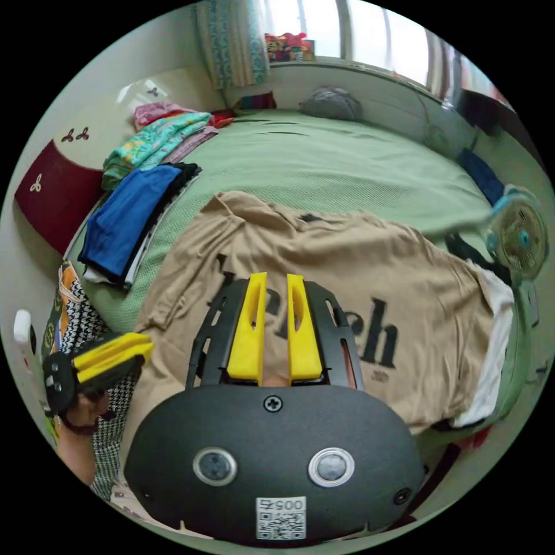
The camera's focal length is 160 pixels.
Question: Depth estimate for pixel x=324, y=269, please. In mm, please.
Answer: About 250 millimeters

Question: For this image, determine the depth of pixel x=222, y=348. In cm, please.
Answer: About 6.8 centimeters

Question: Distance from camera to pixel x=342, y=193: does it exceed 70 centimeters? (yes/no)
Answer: No

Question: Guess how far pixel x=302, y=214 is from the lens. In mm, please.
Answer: About 304 millimeters

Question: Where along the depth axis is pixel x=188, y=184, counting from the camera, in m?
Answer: About 0.390 meters

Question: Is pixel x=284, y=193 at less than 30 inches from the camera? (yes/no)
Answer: Yes

